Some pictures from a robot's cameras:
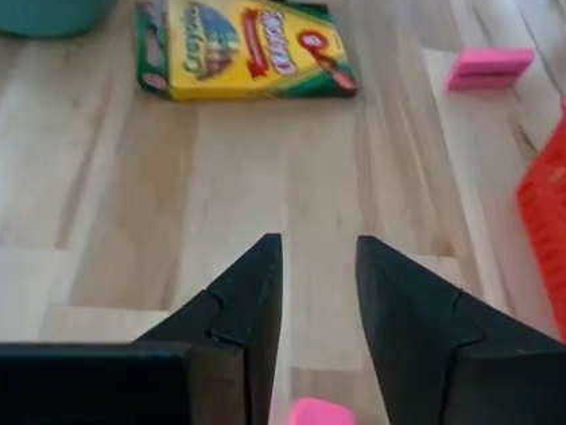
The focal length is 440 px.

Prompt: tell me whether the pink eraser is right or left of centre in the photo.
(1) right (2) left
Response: (1)

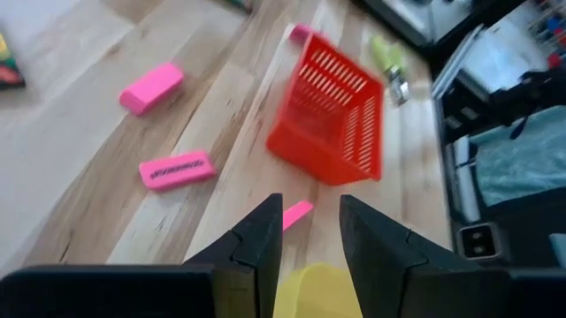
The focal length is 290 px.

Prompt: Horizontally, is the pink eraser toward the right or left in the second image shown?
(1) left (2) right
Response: (1)

